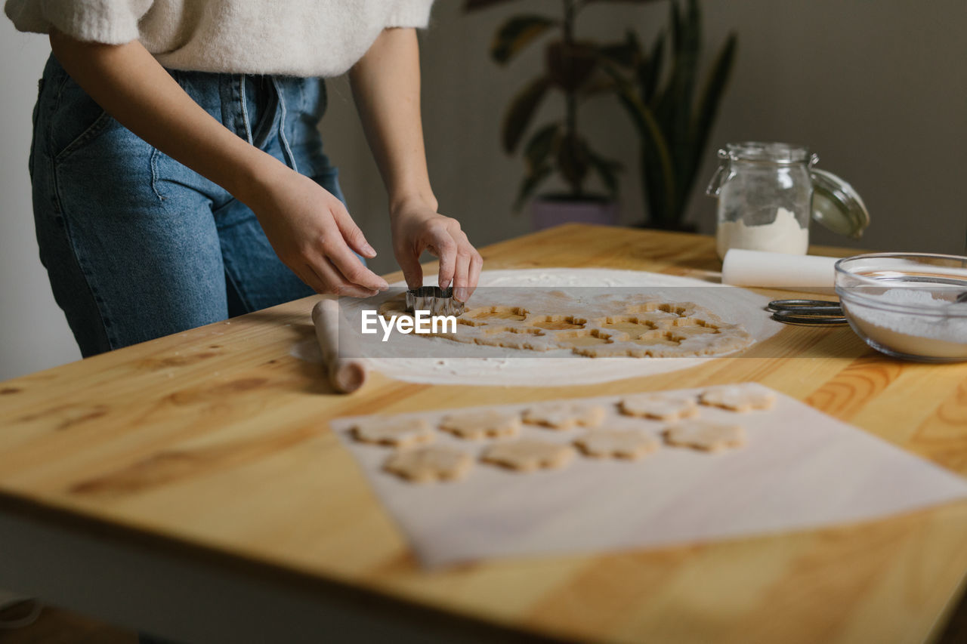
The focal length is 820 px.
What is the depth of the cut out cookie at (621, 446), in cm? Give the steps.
Opposite edges: (574, 444), (658, 444)
Physical size ~ 5.7 cm
Size in the image = 658 - 574 = 84 px
Depth = focal length * physical size / size in the image = 820 * 5.7 / 84 = 55.6 cm
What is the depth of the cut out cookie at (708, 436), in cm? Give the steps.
Opposite edges: (664, 432), (743, 441)
Physical size ~ 5.6 cm
Size in the image = sqrt((743 - 664)**2 + (441 - 432)**2) = 80 px
Depth = focal length * physical size / size in the image = 820 * 5.6 / 80 = 57.4 cm
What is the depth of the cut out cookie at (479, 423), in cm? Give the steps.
Opposite edges: (439, 427), (520, 421)
Physical size ~ 5.9 cm
Size in the image = sqrt((520 - 439)**2 + (427 - 421)**2) = 81 px
Depth = focal length * physical size / size in the image = 820 * 5.9 / 81 = 59.7 cm
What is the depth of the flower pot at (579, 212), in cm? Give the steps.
Opposite edges: (531, 212), (616, 207)
Physical size ~ 28.3 cm
Size in the image = sqrt((616 - 531)**2 + (212 - 207)**2) = 85 px
Depth = focal length * physical size / size in the image = 820 * 28.3 / 85 = 273.0 cm
